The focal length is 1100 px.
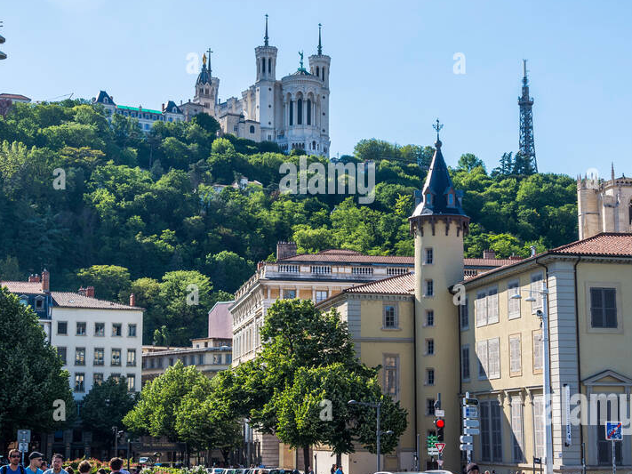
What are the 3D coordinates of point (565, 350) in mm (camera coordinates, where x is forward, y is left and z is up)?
(46501, -10562, -4809)

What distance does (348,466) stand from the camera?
65.6m

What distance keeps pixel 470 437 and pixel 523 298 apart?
582 inches

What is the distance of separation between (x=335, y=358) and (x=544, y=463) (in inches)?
821

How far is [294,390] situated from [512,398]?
13733mm

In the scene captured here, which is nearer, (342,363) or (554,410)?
(554,410)

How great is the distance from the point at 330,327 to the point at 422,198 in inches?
388

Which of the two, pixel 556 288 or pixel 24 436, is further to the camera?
pixel 24 436

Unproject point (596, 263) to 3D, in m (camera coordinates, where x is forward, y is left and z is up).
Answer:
(47.34, -12.11, -1.15)

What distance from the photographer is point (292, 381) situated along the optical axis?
64.5 meters

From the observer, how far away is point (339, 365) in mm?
62008

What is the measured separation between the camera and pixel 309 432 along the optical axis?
2348 inches

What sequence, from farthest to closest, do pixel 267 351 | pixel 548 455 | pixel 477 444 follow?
pixel 267 351 > pixel 477 444 > pixel 548 455

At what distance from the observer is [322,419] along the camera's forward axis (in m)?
59.6

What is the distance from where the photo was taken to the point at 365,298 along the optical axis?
68.6 m

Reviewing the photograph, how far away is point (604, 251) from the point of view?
47.7 m

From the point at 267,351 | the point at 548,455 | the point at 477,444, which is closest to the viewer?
the point at 548,455

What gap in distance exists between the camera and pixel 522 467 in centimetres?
5028

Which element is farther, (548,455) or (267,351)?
(267,351)

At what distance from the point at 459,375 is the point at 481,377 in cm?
572

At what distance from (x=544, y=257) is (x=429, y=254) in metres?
19.5

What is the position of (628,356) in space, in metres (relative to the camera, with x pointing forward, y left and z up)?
(46.82, -13.29, -5.07)

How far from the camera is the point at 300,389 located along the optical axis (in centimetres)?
6108
